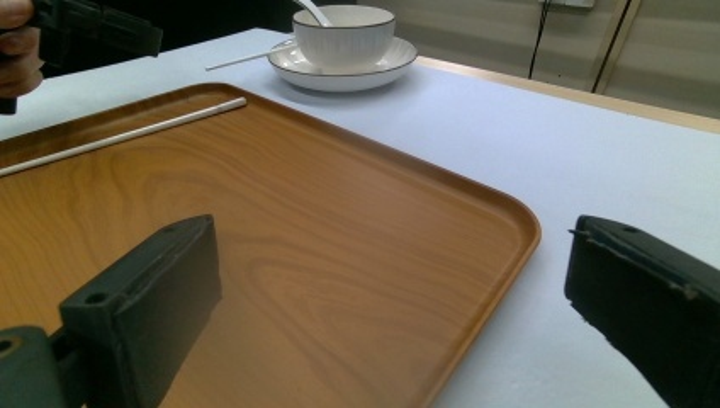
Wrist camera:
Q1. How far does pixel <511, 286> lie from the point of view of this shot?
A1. 202 millimeters

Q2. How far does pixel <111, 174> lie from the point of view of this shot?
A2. 282 millimeters

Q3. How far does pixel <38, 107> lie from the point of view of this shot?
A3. 388 millimeters

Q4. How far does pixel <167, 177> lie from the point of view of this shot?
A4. 277 millimeters

